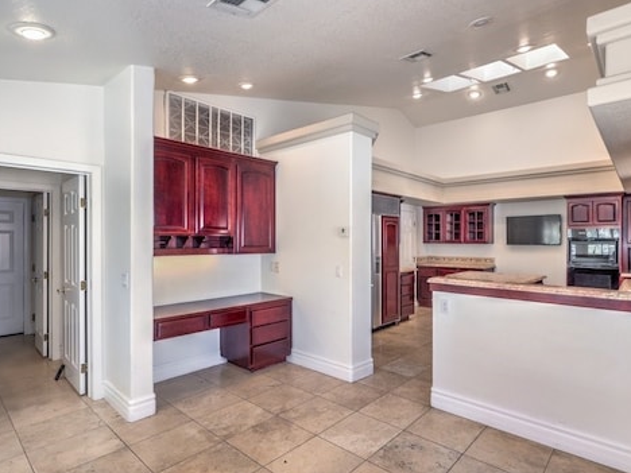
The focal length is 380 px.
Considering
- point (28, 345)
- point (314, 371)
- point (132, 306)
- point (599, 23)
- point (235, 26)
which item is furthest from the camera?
point (28, 345)

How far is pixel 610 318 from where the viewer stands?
2336 millimetres

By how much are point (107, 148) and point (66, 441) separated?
2428 mm

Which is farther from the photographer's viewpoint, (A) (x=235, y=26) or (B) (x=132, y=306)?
(B) (x=132, y=306)

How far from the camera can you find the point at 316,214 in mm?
4346

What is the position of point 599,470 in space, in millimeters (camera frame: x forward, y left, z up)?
(2254, -1837, -1520)

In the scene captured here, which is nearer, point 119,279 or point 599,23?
point 599,23

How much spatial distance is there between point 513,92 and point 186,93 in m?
5.20

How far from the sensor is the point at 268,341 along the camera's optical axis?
4458 mm

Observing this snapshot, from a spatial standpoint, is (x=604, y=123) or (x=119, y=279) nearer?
(x=604, y=123)

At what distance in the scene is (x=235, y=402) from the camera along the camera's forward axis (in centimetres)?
359

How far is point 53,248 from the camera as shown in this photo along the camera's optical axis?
16.3 ft

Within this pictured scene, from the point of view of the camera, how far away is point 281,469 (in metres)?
2.51

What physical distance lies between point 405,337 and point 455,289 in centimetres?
273

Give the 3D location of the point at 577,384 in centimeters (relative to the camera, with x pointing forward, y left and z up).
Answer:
(246, -184, -104)

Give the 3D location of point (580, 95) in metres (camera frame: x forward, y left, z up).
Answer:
(6.04, -4.49, 2.40)

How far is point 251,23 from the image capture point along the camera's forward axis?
8.89 feet

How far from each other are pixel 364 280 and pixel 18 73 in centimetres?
344

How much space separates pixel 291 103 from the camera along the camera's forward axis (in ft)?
17.5

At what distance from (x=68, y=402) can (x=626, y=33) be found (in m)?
5.09

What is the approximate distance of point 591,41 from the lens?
2107mm

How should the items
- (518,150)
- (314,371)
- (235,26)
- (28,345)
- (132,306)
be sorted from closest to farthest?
(235,26) → (132,306) → (314,371) → (28,345) → (518,150)

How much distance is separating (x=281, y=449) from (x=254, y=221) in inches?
99.7
